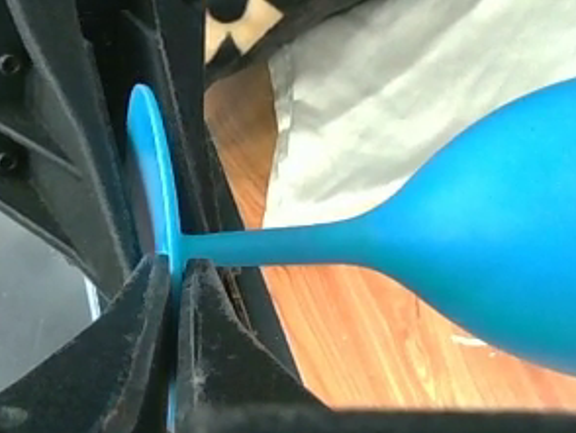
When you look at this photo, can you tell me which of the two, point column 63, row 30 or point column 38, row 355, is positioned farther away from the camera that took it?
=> Point column 38, row 355
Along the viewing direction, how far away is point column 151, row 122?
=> 6.7 in
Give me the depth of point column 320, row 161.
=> 20.2 in
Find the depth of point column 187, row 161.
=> 7.2 in
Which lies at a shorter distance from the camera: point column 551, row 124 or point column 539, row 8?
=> Point column 551, row 124
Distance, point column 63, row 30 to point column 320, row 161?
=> 13.6 in
